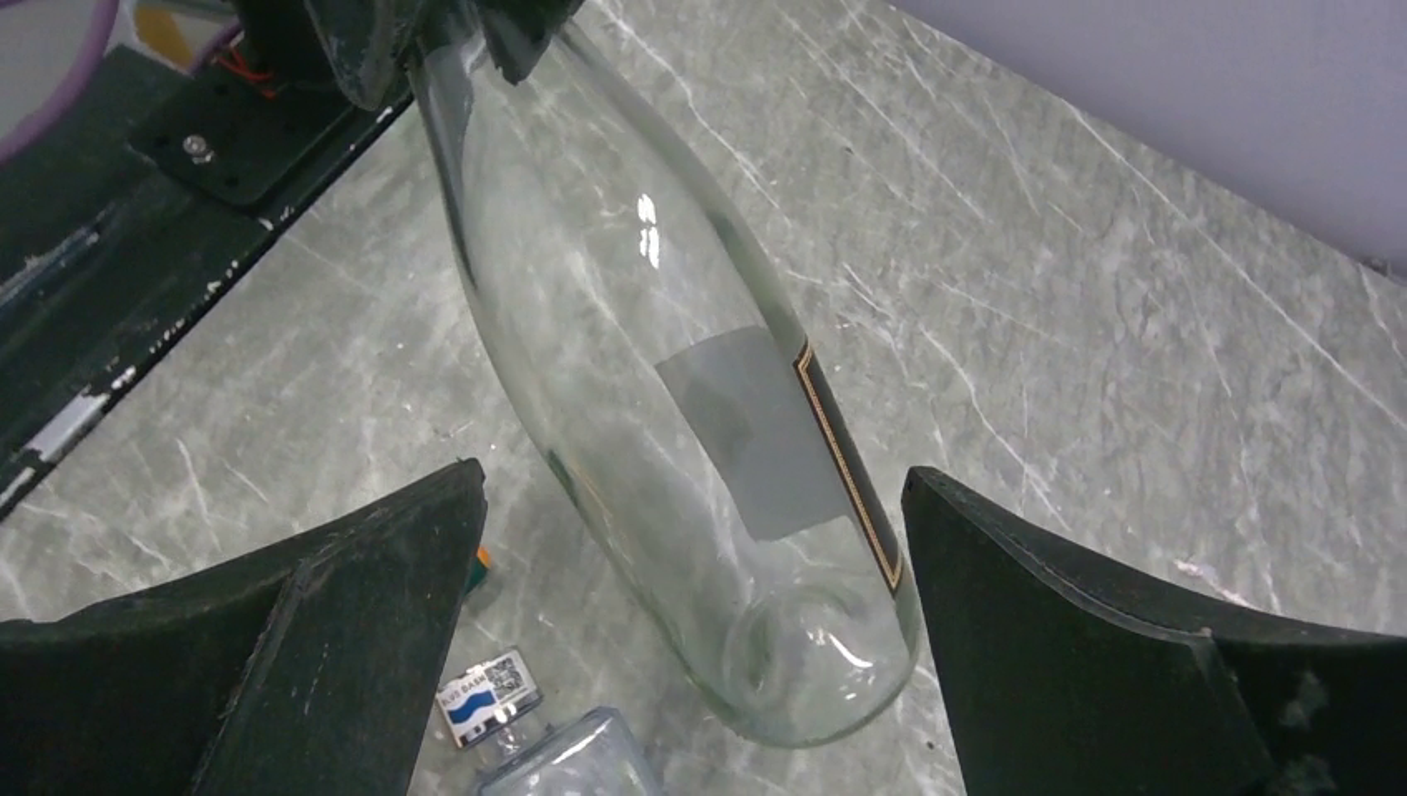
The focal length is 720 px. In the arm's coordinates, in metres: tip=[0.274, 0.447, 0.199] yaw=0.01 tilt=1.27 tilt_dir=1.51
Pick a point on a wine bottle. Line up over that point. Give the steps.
Wine bottle: at (647, 344)
Where the gripper would land: (664, 522)
Offset right in the picture ≈ -0.009 m
Offset up in the picture ≈ 0.039 m
Picture right, in the arm's axes = (cos(yaw), sin(yaw)) = (cos(0.01), sin(0.01)) = (1.000, 0.010)
Picture up, in the arm's axes = (-sin(yaw), cos(yaw)) = (-0.010, 1.000)
Move = offset right · picture right + offset up · picture up = -0.009 · (1.000, 0.010) + 0.039 · (-0.010, 1.000) = (-0.009, 0.039) m
Target = tip + move = (0.274, 0.447) + (-0.009, 0.039) = (0.265, 0.486) m
Length of the move = √((-0.009)² + 0.039²) = 0.040 m
Lined up to begin with (within 0.02 m)? 0.040 ≥ 0.02, so no
